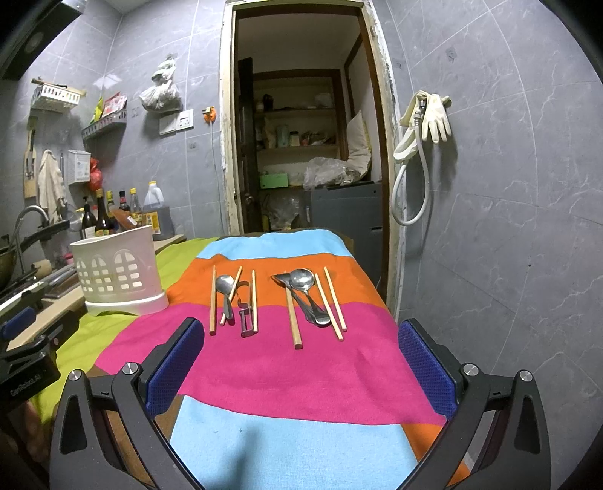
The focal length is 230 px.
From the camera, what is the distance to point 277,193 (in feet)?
6.970

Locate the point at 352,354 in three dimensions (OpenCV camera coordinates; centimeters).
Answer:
(5.0, 9.7, 20.1)

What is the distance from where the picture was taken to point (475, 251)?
0.599 meters

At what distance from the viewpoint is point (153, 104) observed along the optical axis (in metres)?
0.677

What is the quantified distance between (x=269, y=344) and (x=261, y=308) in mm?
82

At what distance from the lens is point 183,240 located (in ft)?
2.999

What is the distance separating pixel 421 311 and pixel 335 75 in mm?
2166

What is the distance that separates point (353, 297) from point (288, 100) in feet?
7.356

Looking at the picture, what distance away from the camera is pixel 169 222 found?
0.852 meters

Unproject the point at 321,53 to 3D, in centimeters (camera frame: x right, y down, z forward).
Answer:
(21.1, -188.9, 160.1)

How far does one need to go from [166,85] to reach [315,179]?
39.87 inches

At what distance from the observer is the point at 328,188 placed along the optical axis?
127.2cm

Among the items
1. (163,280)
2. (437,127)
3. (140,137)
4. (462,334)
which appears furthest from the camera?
(140,137)

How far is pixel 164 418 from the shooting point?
0.122 metres

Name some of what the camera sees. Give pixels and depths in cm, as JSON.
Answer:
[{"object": "peeler", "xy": [246, 319], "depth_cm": 28.2}, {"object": "open doorway", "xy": [305, 150], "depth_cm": 208.5}]

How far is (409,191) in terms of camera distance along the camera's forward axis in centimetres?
90.7

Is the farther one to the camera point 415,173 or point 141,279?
point 415,173

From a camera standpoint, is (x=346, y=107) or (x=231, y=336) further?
(x=346, y=107)
